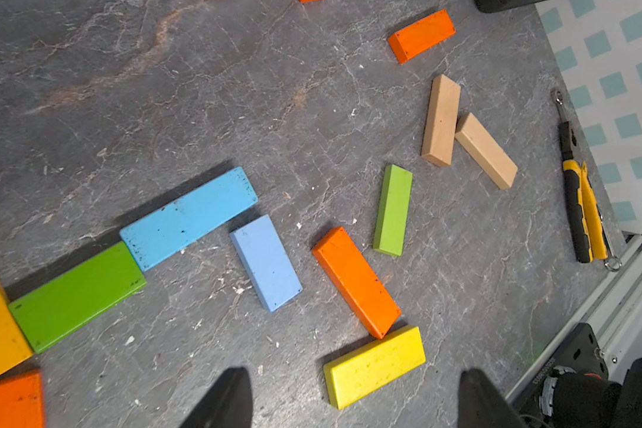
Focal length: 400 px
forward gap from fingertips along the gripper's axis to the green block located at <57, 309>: 100 mm
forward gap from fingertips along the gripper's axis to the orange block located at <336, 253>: 191 mm
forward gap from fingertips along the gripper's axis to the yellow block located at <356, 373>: 142 mm
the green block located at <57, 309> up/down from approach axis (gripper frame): down by 76 mm
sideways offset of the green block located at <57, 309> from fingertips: left by 163 mm
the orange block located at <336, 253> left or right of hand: left
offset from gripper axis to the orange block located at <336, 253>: left by 11 mm, then down by 112 mm
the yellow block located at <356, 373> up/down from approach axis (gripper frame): down by 181 mm
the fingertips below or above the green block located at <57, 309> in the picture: below
